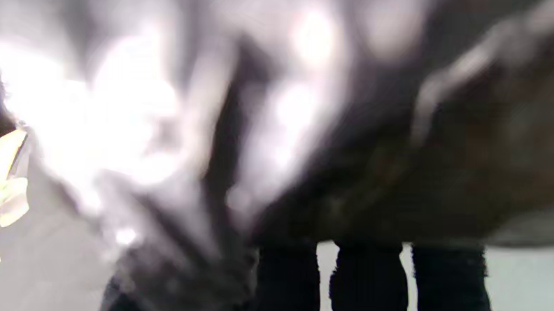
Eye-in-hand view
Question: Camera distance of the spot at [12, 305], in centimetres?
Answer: 68.6 cm

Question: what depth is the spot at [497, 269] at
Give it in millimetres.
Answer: 375 mm

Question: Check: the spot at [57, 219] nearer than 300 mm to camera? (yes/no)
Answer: no

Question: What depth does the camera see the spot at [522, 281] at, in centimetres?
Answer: 36.1 cm

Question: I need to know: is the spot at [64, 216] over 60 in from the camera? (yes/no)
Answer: no

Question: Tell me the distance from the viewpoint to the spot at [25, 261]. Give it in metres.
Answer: 0.725 m

